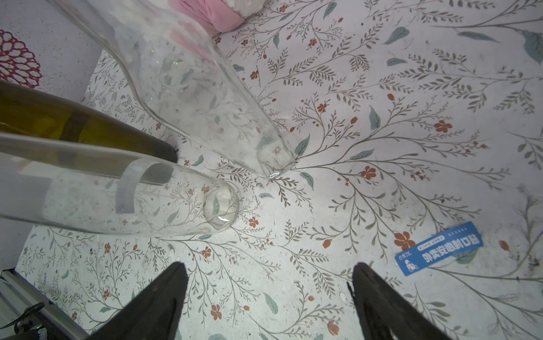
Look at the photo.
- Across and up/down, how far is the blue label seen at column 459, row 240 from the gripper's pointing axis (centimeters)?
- right: 19 centimeters, then down: 6 centimeters
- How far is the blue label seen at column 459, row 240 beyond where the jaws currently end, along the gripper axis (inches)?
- 3 inches
